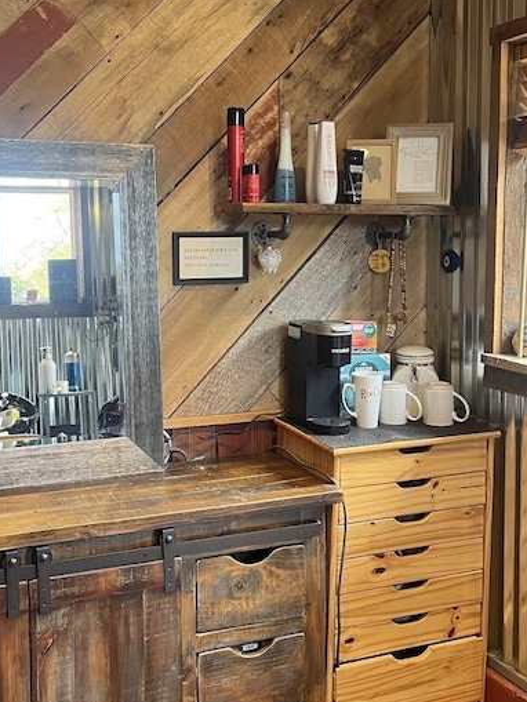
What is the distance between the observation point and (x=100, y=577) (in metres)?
2.07

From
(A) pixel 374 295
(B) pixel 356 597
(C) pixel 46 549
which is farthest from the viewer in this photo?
(A) pixel 374 295

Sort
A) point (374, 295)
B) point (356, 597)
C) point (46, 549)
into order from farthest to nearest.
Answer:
1. point (374, 295)
2. point (356, 597)
3. point (46, 549)

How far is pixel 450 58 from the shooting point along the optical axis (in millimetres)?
2650

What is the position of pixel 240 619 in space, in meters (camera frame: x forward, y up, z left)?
(2.23, -0.68, 0.06)

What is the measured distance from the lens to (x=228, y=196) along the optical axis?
2.56 m

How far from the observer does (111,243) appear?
242 centimetres

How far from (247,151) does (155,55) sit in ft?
1.26

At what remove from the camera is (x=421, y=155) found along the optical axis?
8.54 ft

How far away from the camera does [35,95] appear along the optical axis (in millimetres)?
2335

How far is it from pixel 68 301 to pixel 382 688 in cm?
138

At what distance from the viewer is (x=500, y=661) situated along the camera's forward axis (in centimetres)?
258

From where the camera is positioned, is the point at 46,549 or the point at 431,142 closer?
the point at 46,549

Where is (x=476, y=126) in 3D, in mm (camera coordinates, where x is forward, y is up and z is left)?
(2550, 678, -643)

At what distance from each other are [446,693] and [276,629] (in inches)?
24.0

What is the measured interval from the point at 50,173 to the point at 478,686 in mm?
1911

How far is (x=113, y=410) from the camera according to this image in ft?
8.11

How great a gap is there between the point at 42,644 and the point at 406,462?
1033 mm

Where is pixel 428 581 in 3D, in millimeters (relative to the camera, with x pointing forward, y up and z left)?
(2472, -648, -466)

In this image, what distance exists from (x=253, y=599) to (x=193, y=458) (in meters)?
0.52

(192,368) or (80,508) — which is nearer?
(80,508)

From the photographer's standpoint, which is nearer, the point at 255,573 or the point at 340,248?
the point at 255,573

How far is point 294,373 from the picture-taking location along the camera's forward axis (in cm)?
262
